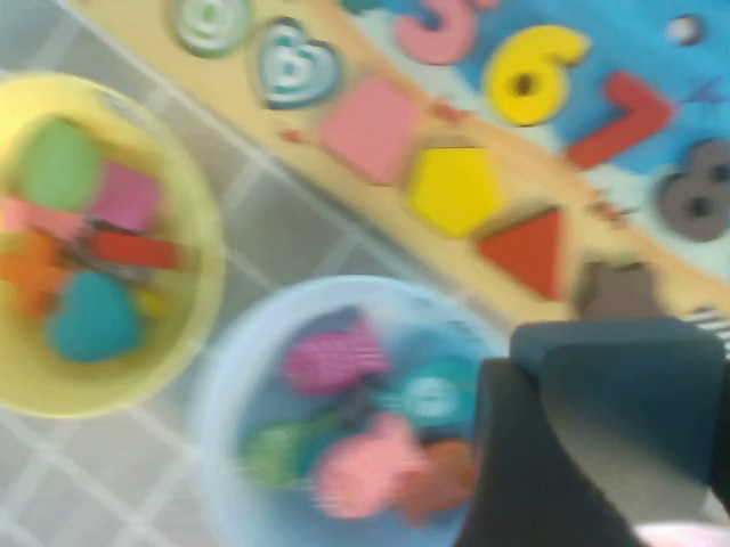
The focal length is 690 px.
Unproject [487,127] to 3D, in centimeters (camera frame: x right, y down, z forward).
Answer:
(5.1, -6.1, 27.0)

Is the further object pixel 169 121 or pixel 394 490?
pixel 169 121

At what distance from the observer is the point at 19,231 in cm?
28.1

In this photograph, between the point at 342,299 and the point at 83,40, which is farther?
the point at 83,40

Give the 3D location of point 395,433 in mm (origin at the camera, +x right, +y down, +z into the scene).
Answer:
(15, 57, 258)

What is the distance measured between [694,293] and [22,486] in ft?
0.944

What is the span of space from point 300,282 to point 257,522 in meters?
0.094

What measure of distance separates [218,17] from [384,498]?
0.201 metres

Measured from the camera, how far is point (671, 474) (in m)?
0.116

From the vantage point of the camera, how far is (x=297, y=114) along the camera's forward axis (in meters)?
0.279

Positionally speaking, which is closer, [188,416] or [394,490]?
[394,490]

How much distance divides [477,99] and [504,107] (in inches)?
0.44

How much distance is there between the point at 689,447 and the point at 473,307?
16.2cm

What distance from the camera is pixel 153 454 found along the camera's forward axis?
293 millimetres

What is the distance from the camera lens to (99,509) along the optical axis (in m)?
0.297

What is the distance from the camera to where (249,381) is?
0.886ft

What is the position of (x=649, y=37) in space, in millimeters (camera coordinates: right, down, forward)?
(111, -93, 263)

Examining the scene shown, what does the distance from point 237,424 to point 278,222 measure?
8.2 cm

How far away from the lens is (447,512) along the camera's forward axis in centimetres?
27.1

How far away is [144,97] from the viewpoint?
28.9 cm

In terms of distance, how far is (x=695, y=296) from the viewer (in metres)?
0.263
